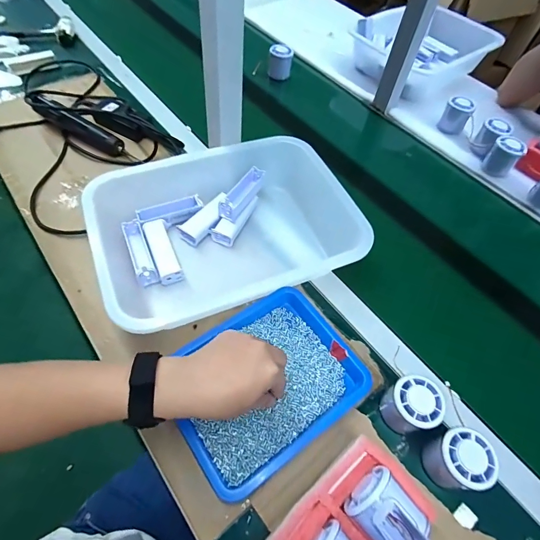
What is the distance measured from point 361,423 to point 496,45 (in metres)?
0.96

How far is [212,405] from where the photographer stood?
0.32 metres

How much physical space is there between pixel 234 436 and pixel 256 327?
138 millimetres

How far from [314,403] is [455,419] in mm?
162

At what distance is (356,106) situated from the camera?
38.85 inches

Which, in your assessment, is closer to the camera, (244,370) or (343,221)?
(244,370)

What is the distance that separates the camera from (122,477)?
0.52 metres

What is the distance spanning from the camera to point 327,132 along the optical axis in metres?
1.06

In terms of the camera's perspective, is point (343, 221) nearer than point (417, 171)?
Yes

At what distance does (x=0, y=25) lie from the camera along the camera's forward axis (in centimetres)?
91.1

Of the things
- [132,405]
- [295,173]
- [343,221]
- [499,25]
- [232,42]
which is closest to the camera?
[132,405]

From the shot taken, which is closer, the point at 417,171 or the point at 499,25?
the point at 417,171

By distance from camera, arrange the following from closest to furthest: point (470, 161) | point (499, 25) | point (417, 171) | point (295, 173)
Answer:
point (295, 173)
point (470, 161)
point (417, 171)
point (499, 25)

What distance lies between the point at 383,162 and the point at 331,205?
0.61 metres

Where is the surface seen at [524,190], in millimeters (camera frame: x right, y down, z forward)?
(492, -154, 672)

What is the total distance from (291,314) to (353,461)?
197mm

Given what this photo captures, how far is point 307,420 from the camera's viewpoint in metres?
0.40

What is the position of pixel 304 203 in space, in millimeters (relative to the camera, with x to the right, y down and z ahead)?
(56, -110, 571)

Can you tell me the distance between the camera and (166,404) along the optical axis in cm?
31.2

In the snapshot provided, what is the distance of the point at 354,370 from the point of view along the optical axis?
43.5 centimetres

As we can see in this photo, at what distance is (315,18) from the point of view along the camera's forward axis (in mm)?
1143

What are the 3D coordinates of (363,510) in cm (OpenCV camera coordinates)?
(8.5, 21.8, 31.5)

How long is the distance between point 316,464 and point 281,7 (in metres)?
1.31
